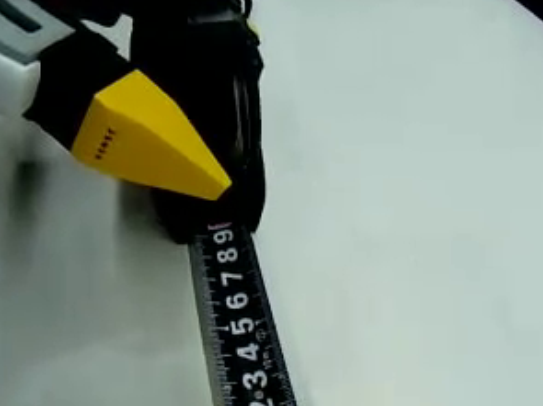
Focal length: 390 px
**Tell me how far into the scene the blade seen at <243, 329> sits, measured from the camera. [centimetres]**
12.8 cm.

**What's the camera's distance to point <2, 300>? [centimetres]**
14.6 cm.

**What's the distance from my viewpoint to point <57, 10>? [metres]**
0.111 m.

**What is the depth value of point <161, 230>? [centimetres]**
16.8 cm.

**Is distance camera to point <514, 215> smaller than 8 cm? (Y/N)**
N.

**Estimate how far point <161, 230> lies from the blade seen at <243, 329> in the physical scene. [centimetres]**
6.4 cm.

